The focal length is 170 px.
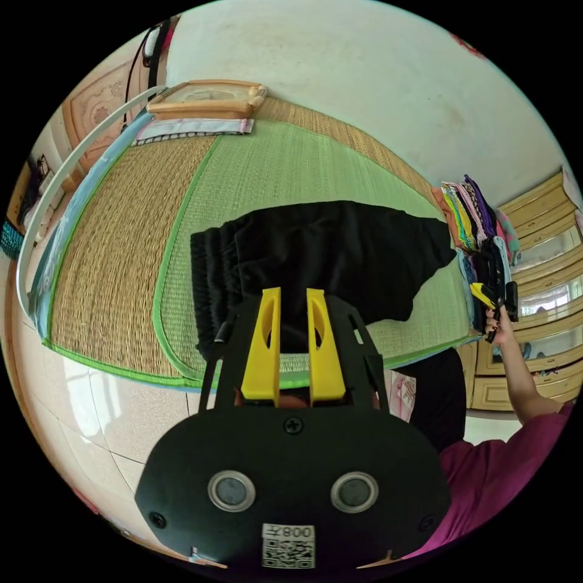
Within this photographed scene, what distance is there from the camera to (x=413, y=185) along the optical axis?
0.837 meters

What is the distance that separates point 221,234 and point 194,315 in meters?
0.178

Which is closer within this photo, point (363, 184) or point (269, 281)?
point (269, 281)

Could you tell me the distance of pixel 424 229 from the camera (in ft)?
2.184

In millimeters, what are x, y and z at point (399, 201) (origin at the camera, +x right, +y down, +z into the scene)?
(523, -470, 676)

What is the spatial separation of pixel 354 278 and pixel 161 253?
1.551 ft

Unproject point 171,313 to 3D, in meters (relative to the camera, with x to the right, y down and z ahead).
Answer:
(-0.244, 0.034, 0.283)

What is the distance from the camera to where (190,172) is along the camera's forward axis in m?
0.352

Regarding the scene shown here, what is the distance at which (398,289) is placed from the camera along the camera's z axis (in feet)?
1.629

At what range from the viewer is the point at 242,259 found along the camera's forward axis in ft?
1.069

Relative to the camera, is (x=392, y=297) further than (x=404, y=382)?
No

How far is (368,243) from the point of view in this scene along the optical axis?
0.488 meters

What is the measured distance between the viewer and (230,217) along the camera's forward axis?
0.369 meters

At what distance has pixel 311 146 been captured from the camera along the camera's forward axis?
541mm

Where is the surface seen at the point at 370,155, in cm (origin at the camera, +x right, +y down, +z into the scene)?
(42.2, -78.1, 69.7)

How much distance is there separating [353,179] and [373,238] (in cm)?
29.3

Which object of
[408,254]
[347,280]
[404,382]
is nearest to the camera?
[347,280]

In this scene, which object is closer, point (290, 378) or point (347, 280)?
point (290, 378)

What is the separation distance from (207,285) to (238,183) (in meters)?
0.304

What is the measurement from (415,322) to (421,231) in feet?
1.536

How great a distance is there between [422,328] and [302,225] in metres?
0.566

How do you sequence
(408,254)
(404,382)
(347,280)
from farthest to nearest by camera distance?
(404,382), (408,254), (347,280)

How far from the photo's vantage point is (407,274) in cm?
53.5
